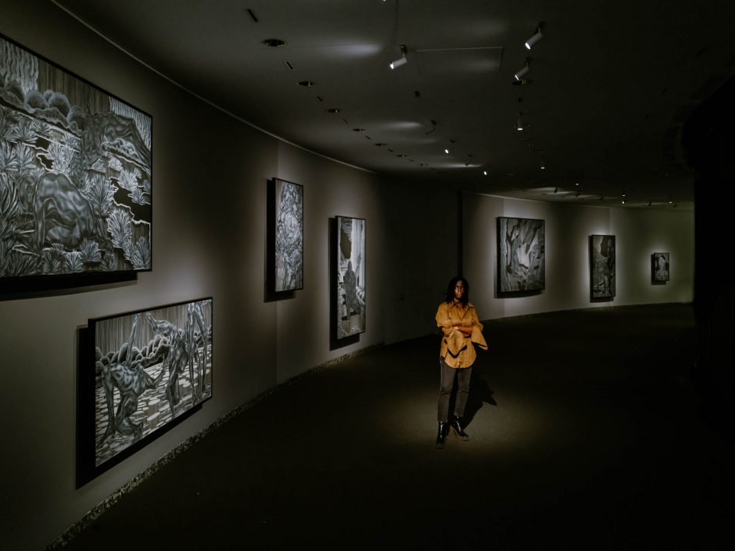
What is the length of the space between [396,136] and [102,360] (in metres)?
5.93

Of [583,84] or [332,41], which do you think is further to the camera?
[583,84]

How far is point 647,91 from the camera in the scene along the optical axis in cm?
665

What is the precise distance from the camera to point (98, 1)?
13.2 feet

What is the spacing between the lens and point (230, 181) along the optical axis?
717 centimetres

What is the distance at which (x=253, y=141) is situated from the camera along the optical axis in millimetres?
7882

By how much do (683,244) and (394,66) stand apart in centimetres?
2449

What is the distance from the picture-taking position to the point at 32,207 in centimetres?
355

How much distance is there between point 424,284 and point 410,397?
284 inches

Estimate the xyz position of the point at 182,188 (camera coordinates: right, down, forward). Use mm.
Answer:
(-1988, -934, 6033)

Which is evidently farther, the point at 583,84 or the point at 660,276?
the point at 660,276

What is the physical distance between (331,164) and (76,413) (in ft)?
24.5

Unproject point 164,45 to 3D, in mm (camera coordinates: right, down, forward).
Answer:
(-1767, -2007, 4895)

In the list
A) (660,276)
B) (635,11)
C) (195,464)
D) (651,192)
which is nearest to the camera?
(635,11)

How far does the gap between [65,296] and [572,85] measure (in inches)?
217

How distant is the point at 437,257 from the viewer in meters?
16.1

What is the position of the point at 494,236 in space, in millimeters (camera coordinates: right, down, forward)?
(4198, -1298, 18635)

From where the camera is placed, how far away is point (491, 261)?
18.5 metres

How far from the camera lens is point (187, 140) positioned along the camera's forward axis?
615cm

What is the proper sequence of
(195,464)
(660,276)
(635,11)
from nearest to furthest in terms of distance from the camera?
(635,11), (195,464), (660,276)

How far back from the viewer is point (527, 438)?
666cm

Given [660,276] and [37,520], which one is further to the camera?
[660,276]

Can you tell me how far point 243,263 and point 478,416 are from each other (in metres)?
3.78
